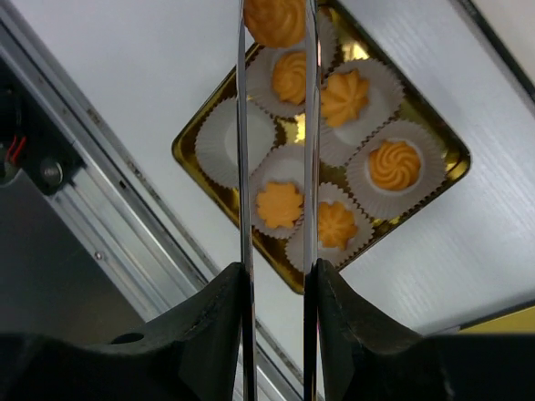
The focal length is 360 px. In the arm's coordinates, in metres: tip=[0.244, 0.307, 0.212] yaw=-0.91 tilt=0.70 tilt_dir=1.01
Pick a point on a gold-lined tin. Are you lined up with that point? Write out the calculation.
Gold-lined tin: pixel (357, 46)
Going straight down, the gripper lands at: (341, 203)
Error right in the image ~ 0.013 m
Error up in the image ~ 0.116 m
Image right, in the arm's axes = (cos(yaw), sin(yaw)) = (cos(-0.91), sin(-0.91)) = (0.614, -0.790)
Image up, in the arm's axes = (-sin(yaw), cos(yaw)) = (0.790, 0.614)
Move = error right * image right + error up * image up = 0.013 * (0.614, -0.790) + 0.116 * (0.790, 0.614) = (0.100, 0.061) m
New position = tip + move = (0.244, 0.307) + (0.100, 0.061) = (0.344, 0.368) m
Distance to move = sqrt(0.100**2 + 0.061**2) = 0.117 m
Lined up (within 0.02 m)? 0.117 >= 0.02, so no
